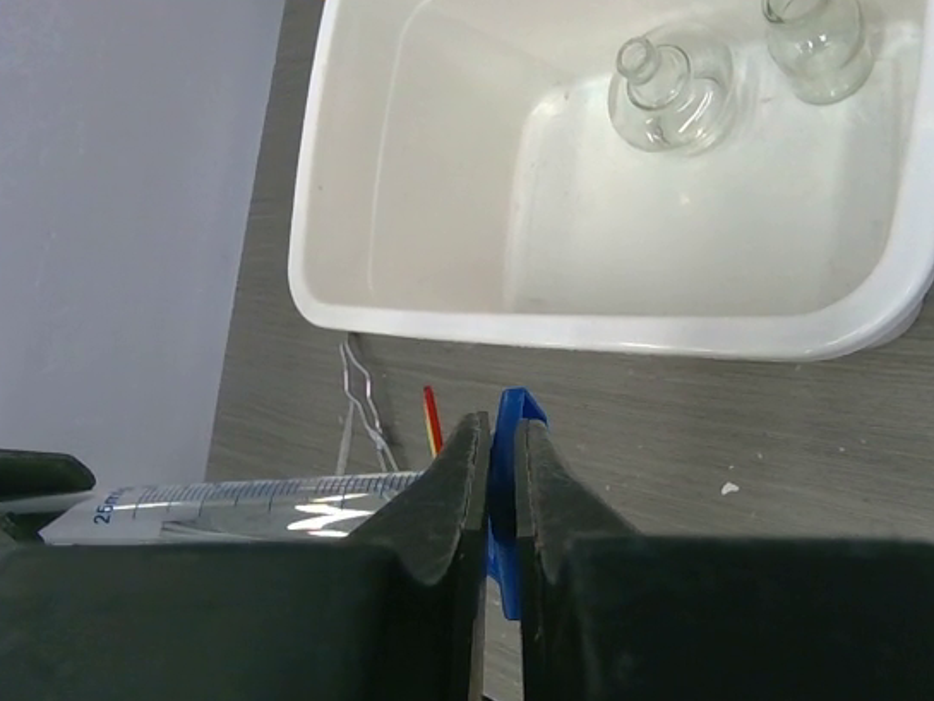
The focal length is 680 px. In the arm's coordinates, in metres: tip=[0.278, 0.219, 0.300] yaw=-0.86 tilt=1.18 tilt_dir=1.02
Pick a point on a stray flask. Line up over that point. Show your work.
Stray flask: at (818, 43)
Going straight down, the gripper lands at: (822, 466)
Offset right in the picture ~ 0.035 m
Offset up in the picture ~ 0.210 m
Picture right, in the arm's axes = (cos(yaw), sin(yaw)) = (cos(-0.86), sin(-0.86)) = (0.652, -0.758)
Picture up, in the arm's axes = (-sin(yaw), cos(yaw)) = (0.758, 0.652)
Move = offset right * picture right + offset up * picture up = 0.035 * (0.652, -0.758) + 0.210 * (0.758, 0.652) = (0.182, 0.110) m
Goal = tip + move = (0.278, 0.219) + (0.182, 0.110) = (0.460, 0.329) m
Distance to move = sqrt(0.182**2 + 0.110**2) = 0.213 m
Lined up before moving (within 0.02 m)? 0.213 >= 0.02, so no
